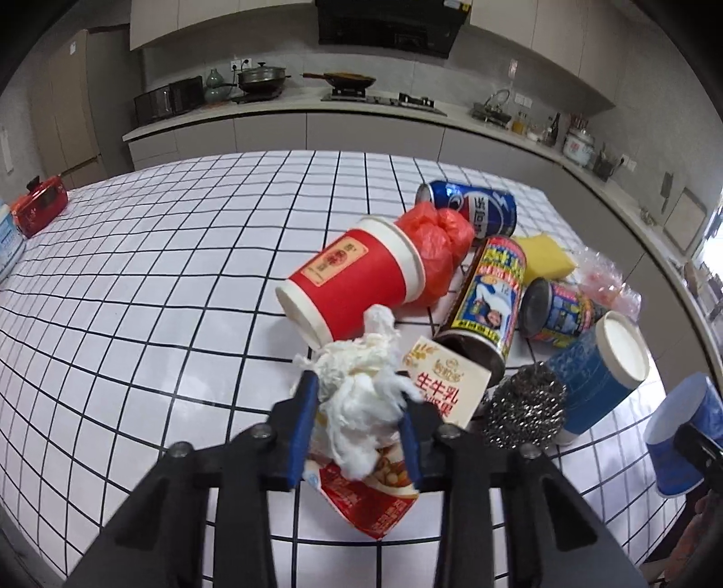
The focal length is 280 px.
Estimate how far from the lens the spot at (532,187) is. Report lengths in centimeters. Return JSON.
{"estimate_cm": 144.8}
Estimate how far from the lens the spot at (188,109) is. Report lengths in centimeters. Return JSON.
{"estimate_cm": 127.1}
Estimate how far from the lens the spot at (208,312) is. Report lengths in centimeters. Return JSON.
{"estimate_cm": 20.0}
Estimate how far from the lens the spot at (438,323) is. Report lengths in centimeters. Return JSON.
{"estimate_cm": 20.8}
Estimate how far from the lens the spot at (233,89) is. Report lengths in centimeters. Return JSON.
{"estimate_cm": 135.0}
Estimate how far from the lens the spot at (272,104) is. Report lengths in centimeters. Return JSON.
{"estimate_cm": 119.5}
